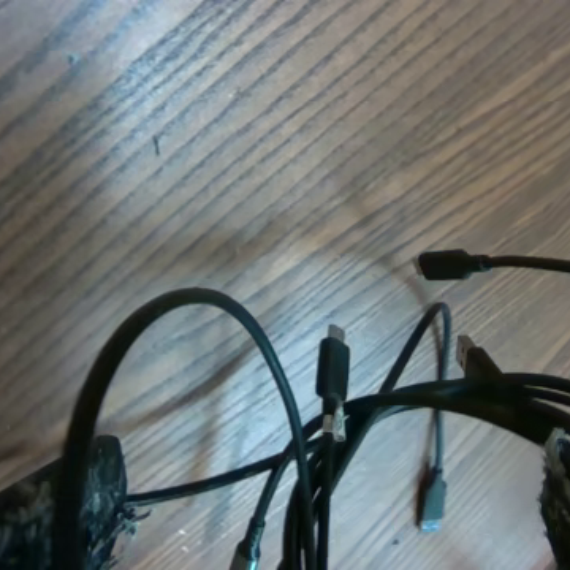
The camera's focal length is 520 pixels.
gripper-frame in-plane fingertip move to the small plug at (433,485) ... right 0.055 meters; down 0.171 meters
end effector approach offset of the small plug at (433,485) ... 0.154 meters
